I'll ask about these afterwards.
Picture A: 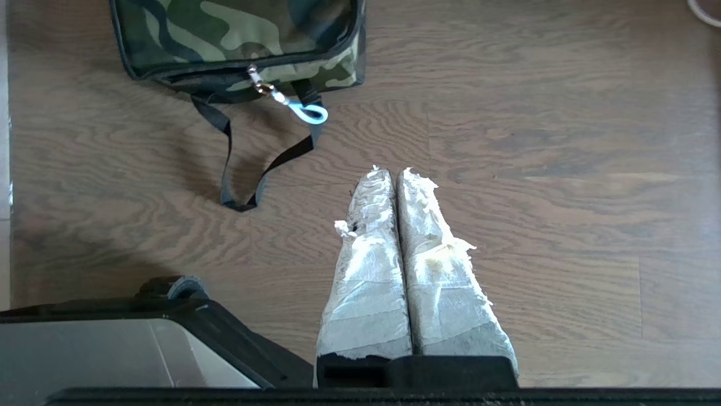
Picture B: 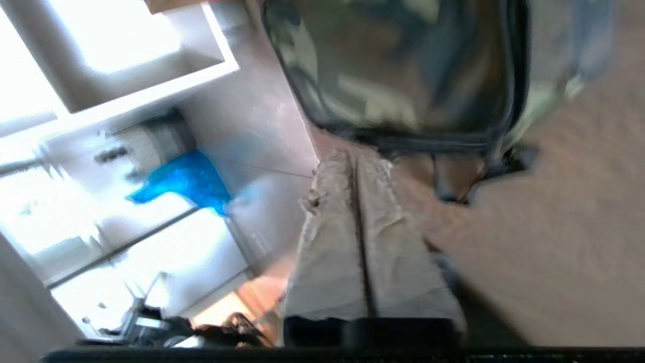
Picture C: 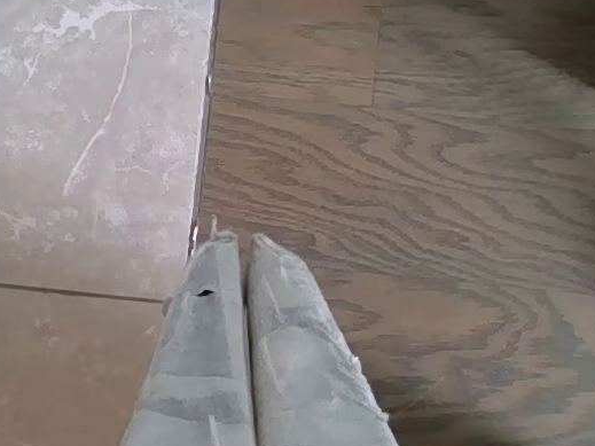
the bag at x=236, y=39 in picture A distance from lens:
0.44 metres
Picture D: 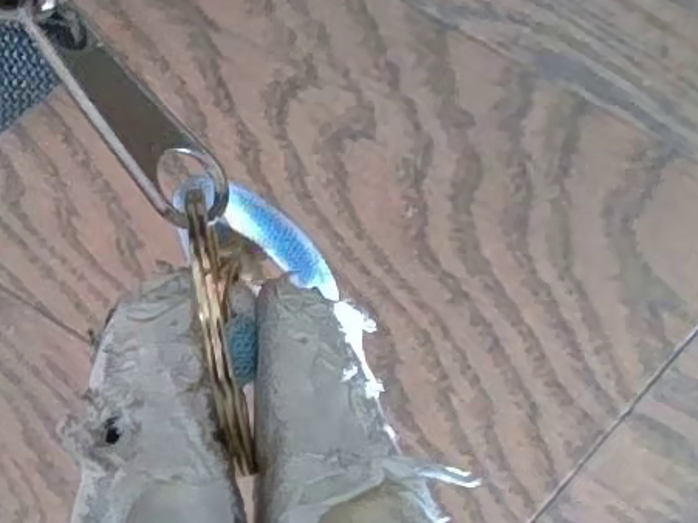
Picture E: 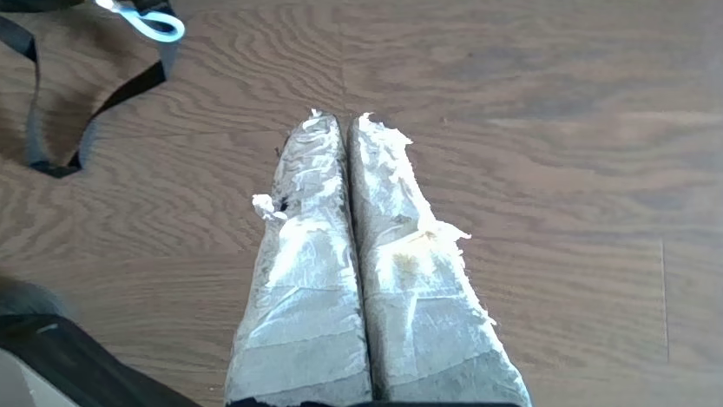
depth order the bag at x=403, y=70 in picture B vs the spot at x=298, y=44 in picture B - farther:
the spot at x=298, y=44 in picture B
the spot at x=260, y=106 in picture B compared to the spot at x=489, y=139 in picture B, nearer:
the spot at x=489, y=139 in picture B
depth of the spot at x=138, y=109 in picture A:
0.63 metres
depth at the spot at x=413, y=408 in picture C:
0.60 metres
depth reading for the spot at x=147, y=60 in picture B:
0.89 metres
